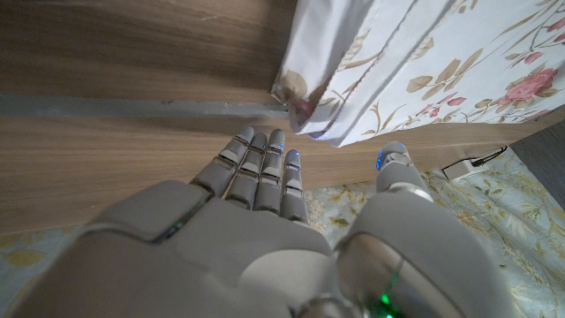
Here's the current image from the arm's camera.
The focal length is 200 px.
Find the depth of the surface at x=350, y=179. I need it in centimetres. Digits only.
50.3
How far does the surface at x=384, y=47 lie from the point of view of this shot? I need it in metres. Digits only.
0.119
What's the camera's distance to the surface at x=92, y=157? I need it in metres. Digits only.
0.182
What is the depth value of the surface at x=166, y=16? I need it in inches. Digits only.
4.2
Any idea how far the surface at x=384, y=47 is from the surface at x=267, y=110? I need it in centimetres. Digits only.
11.0
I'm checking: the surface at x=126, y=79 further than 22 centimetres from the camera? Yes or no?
no
